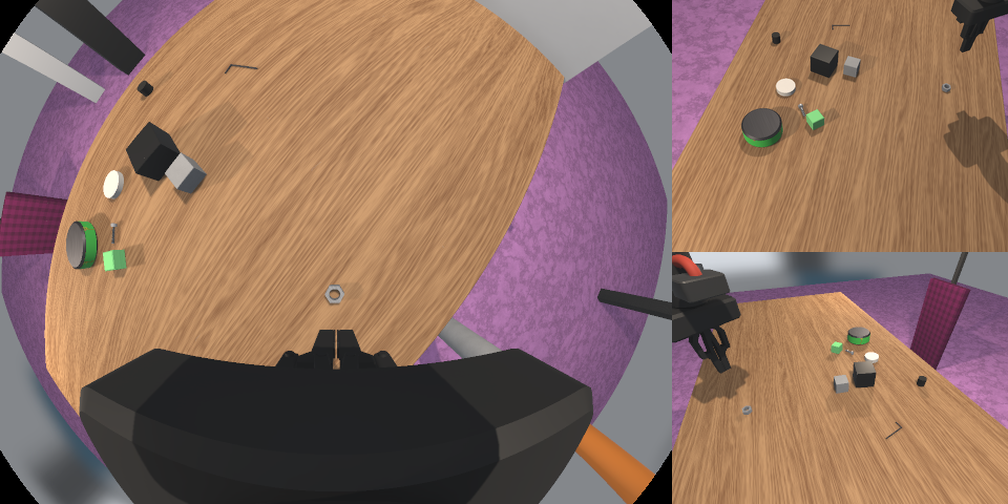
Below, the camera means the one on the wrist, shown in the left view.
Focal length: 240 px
<question>Which of the cube at x=185, y=174 and the nut is closer to the fingertips?</question>
<answer>nut</answer>
<question>Can you tell which is nearer the fingertips, the cap at x=113, y=184 or the block at x=114, y=259?</question>
<answer>block</answer>
<question>how much to move the arm left or right and up or down so it lines up with the hex key
Give it in m. Round it.</question>
<answer>left 0.14 / up 0.33</answer>
<question>How far would the fingers have to move in a straight line to touch the can (m)? Round it.</question>
<answer>0.44</answer>
<question>Forward distance along the tool axis, fingertips to the hex key (m)? Round it.</question>
<answer>0.12</answer>
